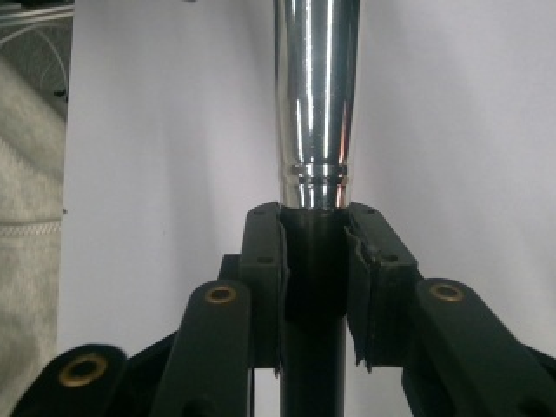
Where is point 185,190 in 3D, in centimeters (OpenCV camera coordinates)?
(-5.3, -1.0, 21.5)

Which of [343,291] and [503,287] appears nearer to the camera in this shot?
[343,291]

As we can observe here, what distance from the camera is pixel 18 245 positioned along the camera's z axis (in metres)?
0.233

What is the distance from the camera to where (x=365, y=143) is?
0.220 m

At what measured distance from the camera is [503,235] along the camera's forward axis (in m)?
0.197

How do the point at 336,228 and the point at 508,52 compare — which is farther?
the point at 508,52

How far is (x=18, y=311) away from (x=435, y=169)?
252 mm

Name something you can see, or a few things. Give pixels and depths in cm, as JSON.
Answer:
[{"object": "polished metal shaft", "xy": [318, 89], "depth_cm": 8.4}]

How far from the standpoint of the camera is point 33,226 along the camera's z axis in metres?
0.243

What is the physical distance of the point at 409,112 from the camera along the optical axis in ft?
0.741

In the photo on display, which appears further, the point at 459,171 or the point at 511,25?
the point at 511,25

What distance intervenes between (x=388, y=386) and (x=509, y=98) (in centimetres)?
18.1

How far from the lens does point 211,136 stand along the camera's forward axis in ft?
0.745

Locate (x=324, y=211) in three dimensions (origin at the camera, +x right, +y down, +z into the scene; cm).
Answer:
(1.1, 0.1, 9.2)

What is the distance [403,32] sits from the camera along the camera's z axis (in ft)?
0.811

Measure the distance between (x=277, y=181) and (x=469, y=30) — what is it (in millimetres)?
165

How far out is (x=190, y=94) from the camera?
0.239m

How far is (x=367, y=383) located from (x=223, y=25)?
236mm
